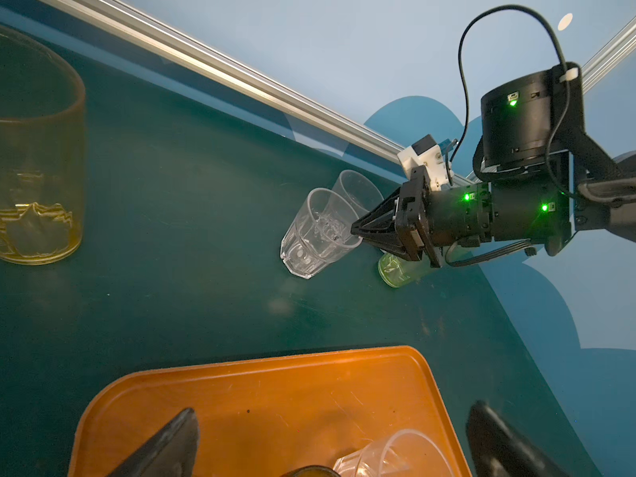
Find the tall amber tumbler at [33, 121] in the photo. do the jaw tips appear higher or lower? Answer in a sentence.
In the photo, the jaw tips appear lower than the tall amber tumbler at [33, 121].

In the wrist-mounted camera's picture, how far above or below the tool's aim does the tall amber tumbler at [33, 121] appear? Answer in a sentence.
That's 3.5 inches up, gripper frame.

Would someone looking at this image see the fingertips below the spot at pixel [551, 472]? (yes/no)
No.

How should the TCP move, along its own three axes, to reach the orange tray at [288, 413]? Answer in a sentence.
Move 1.6 inches left, 5.9 inches down and 4.4 inches forward.

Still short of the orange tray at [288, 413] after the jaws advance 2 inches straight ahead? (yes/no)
Yes

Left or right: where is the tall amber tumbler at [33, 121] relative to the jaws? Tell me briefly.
Hmm, left.

